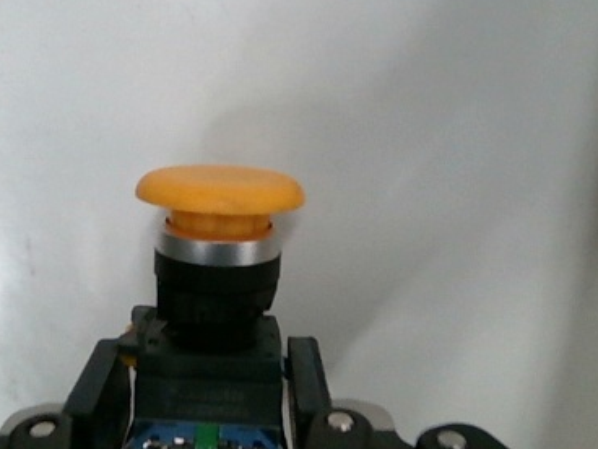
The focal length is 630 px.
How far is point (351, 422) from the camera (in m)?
0.115
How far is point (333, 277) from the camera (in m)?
0.196
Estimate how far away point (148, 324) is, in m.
0.145
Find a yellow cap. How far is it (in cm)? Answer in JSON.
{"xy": [216, 202], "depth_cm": 13.9}
